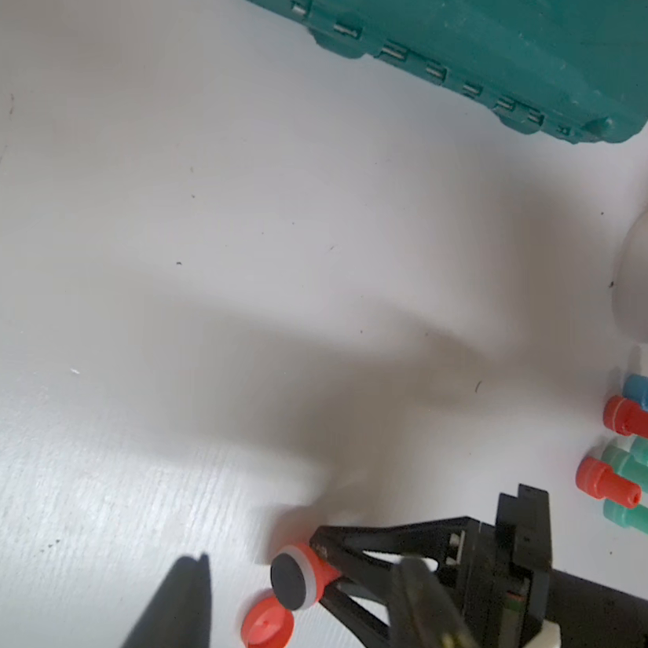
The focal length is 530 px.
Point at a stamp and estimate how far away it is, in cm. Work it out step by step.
Location: (298, 576)
Endpoints: (277, 598), (317, 556)
Span in the image = sqrt((317 - 277)^2 + (598 - 556)^2) = 58 px
Physical span: about 2.8 cm
Depth = focal length * physical span / span in the image = 530 * 2.8 / 58 = 25.6 cm
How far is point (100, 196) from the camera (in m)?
0.19
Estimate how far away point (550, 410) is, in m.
0.37
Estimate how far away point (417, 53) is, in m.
0.22
